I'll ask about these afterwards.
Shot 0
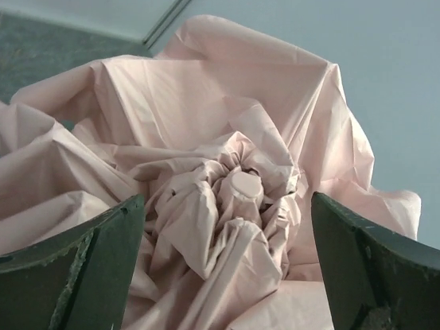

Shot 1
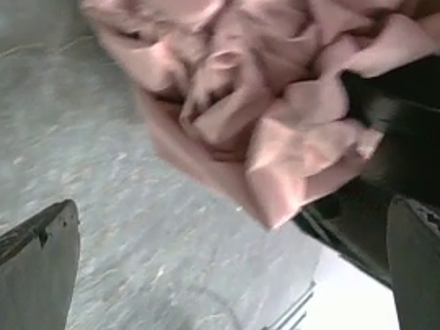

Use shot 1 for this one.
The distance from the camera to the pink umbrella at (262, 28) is 0.151 m.
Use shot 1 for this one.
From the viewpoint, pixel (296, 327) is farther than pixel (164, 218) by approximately 0.568 m.
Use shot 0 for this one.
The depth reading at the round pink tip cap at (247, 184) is 0.229 m.
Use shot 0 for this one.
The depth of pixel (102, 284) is 0.102 m.
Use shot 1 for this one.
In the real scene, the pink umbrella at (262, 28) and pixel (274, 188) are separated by 0.040 m, point to point.
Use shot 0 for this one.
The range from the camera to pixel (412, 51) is 0.675 m.
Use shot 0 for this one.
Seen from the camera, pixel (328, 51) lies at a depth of 0.769 m.
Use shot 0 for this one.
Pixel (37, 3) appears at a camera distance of 0.711 m.
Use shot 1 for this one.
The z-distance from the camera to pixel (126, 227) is 0.252 m.
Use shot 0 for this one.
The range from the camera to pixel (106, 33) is 0.878 m.
